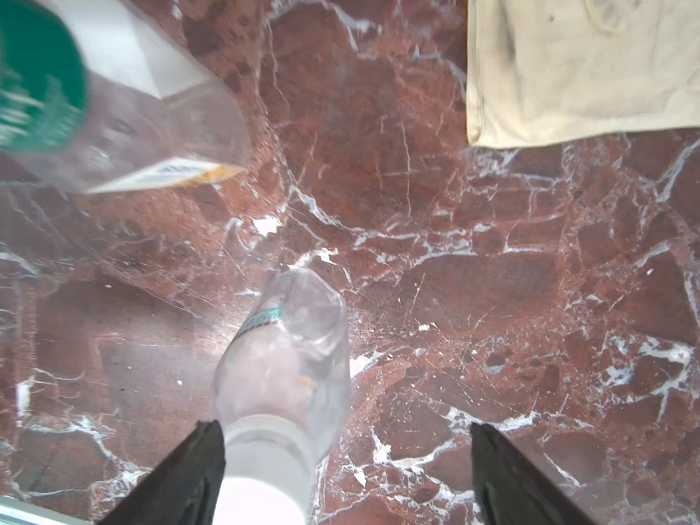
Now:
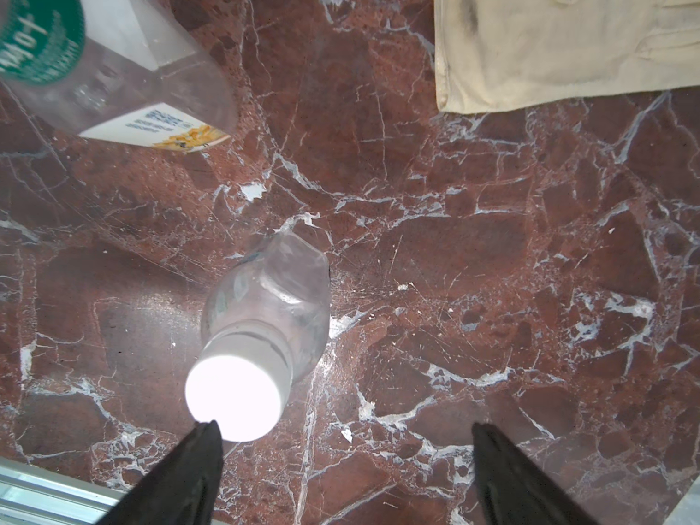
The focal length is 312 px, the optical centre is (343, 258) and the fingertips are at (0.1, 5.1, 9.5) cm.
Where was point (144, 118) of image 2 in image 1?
[155, 173]
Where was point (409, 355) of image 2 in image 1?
[428, 397]
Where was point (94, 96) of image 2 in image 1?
[101, 154]
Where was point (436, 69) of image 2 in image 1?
[467, 100]
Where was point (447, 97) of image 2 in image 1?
[479, 130]
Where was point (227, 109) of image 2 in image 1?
[241, 140]
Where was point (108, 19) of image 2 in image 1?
[111, 54]
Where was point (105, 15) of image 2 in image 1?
[108, 51]
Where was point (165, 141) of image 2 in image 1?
[176, 183]
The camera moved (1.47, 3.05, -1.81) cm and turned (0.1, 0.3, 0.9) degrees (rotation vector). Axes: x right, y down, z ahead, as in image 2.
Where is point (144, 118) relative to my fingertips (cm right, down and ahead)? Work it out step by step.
In image 1: (155, 173)
Lens distortion: small
With the camera's turn undone = (155, 173) rotated by (-0.1, -0.3, -0.9) degrees = (152, 176)
Shift in y = 176 − 118 = 58 px
Pixels from centre = 176 − 258 = -82 px
Depth = (focal length × move down − pixels from centre × move ahead) ÷ shift = (312 × 3.05 − (-82) × (-1.81)) ÷ 58 = (951.6 − 148.42) ÷ 58 = 803.18 ÷ 58 = 13.8 cm
Right of the camera ≈ -8.8 cm
Down from the camera ≈ -5.8 cm
From the fingertips = (right, down, depth) − fingertips = (-8.8, -5.8, 13.8) − (0.1, 5.1, 9.5) = (-8.9, -10.9, 4.3) cm
Is that point where the fingertips would close? no
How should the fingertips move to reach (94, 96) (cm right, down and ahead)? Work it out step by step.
In image 1: (101, 154)
Lens distortion: small
With the camera's turn undone = (101, 154) rotated by (-0.1, -0.3, -0.9) degrees = (97, 158)
Shift in y = 158 − 96 = 62 px
Pixels from centre = 158 − 258 = -100 px
Depth = (focal length × move down − pixels from centre × move ahead) ÷ shift = (312 × 3.05 − (-100) × (-1.81)) ÷ 62 = (951.6 − 181) ÷ 62 = 770.6 ÷ 62 = 12.4 cm
Right of the camera ≈ -9.9 cm
Down from the camera ≈ -6.0 cm
From the fingertips = (right, down, depth) − fingertips = (-9.9, -6.0, 12.4) − (0.1, 5.1, 9.5) = (-10.0, -11.1, 2.9) cm
Is that point where the fingertips would close? no
